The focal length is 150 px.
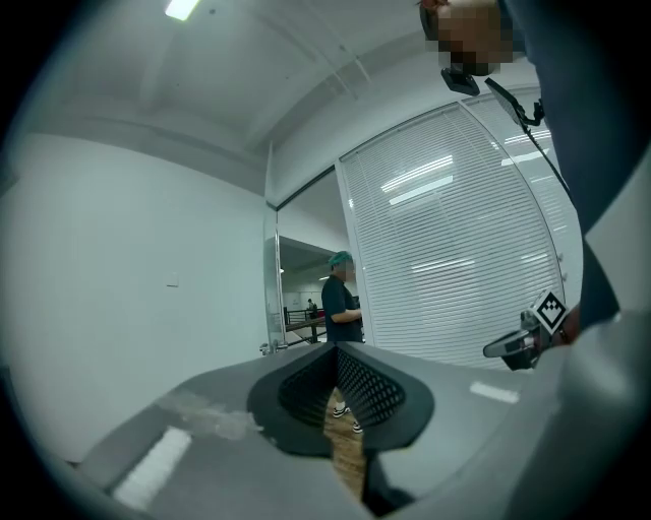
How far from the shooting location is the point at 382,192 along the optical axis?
932 millimetres

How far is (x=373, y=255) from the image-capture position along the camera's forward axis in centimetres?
93.0

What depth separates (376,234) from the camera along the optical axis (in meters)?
0.93

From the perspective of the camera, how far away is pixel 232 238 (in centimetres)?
129.1

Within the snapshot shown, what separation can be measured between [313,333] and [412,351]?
1706 millimetres

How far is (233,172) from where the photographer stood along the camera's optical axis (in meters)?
1.42

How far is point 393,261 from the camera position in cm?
85.6

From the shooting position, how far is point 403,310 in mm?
788

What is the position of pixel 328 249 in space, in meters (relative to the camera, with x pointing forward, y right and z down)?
(2.758, -0.031, -0.227)

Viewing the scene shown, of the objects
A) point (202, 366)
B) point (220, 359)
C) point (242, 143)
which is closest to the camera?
point (202, 366)

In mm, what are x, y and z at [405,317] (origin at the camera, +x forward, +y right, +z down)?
(777, 420, 310)

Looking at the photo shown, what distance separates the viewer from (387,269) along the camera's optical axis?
2.862 feet

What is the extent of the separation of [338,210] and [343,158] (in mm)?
2187

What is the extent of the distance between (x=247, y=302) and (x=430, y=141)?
1.91m

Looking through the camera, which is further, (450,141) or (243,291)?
(243,291)

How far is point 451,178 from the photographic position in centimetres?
68.4

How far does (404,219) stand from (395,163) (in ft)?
1.41

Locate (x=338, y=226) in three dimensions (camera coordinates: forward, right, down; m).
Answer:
(3.271, 0.183, -0.758)

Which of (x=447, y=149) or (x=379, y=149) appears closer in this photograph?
(x=447, y=149)

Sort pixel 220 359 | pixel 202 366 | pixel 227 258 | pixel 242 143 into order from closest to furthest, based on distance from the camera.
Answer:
pixel 202 366, pixel 220 359, pixel 227 258, pixel 242 143

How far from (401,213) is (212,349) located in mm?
1653

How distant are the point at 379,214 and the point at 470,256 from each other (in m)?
0.57
